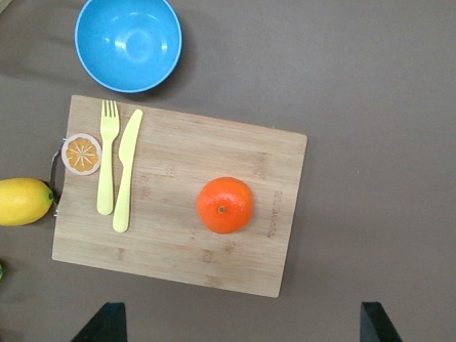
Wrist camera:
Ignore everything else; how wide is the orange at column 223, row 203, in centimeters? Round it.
7 cm
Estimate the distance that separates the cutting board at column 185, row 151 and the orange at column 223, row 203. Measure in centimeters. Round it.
10 cm
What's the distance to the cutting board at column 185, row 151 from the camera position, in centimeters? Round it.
55 cm
